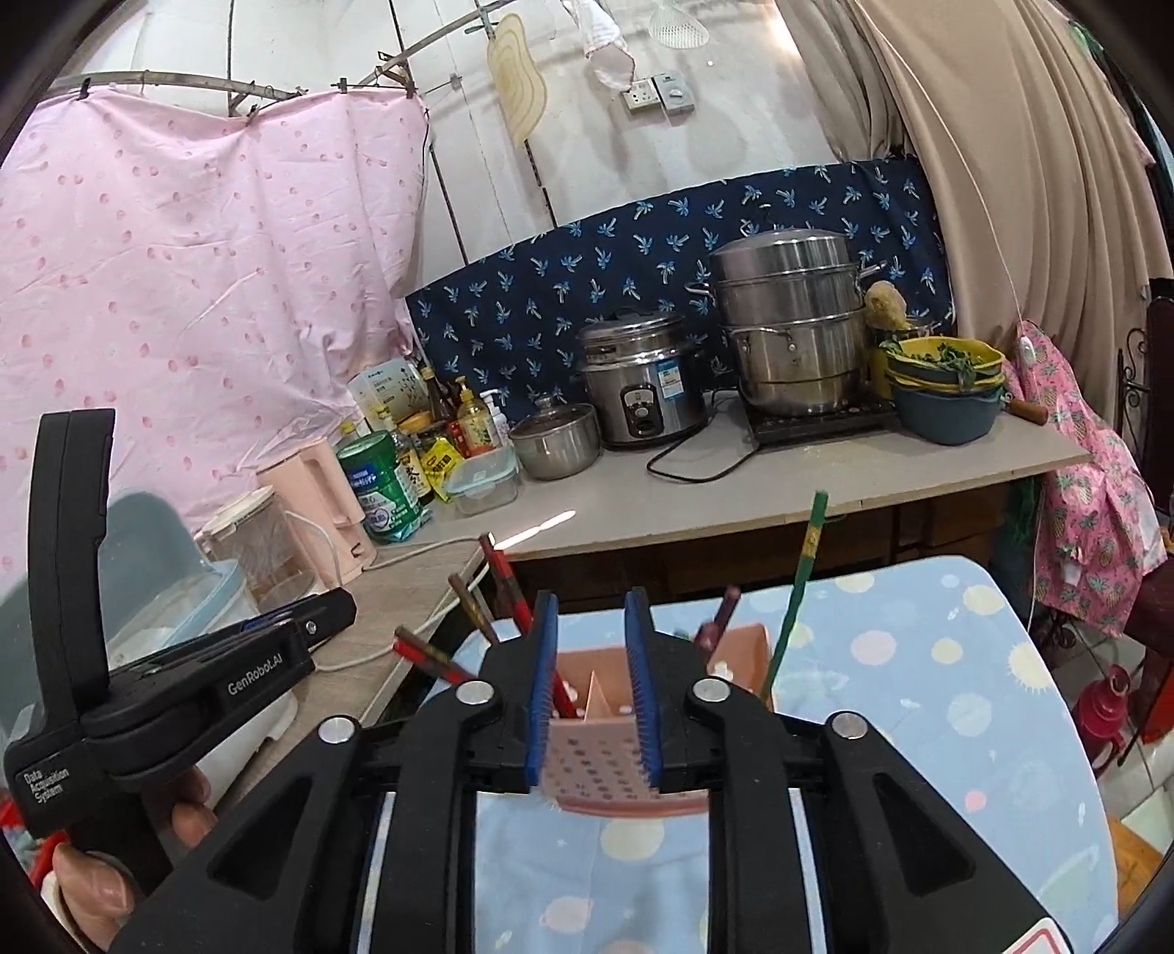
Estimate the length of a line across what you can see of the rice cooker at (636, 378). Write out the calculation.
Physical size: about 22.3 cm
Opposite edges: (586, 386), (694, 370)
Apparent size = sqrt((694 - 586)^2 + (386 - 370)^2) = 109 px
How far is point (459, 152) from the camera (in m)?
1.015
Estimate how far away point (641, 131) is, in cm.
92.1
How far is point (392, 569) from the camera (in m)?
0.695
